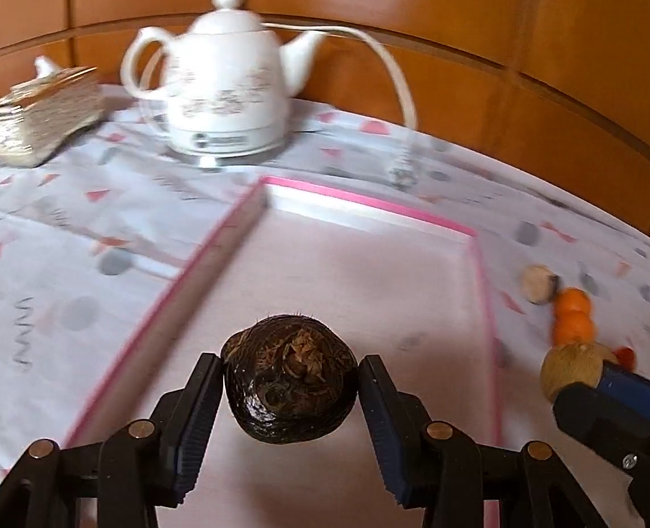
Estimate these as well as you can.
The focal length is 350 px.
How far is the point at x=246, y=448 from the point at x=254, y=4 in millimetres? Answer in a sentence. Going straight from the point at x=246, y=448 to the point at x=254, y=4 covers 519 mm.
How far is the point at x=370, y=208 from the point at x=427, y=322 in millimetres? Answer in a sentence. Going straight from the point at x=370, y=208 to the point at x=427, y=322 covers 108 mm.
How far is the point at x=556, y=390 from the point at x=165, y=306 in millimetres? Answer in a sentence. Going straight from the point at x=556, y=390 to the point at x=165, y=306 covers 191 mm.
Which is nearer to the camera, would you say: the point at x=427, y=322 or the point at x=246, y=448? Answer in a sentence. Of the point at x=427, y=322 and the point at x=246, y=448, the one in front from the camera's view is the point at x=246, y=448.
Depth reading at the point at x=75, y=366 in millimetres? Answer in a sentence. Measured from the camera, the point at x=75, y=366 is 163 mm away.
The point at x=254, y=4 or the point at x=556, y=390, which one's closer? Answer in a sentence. The point at x=556, y=390 and the point at x=254, y=4 differ in depth, and the closer of them is the point at x=556, y=390.
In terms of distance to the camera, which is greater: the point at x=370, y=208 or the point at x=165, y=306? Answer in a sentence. Of the point at x=370, y=208 and the point at x=165, y=306, the more remote from the camera is the point at x=370, y=208.
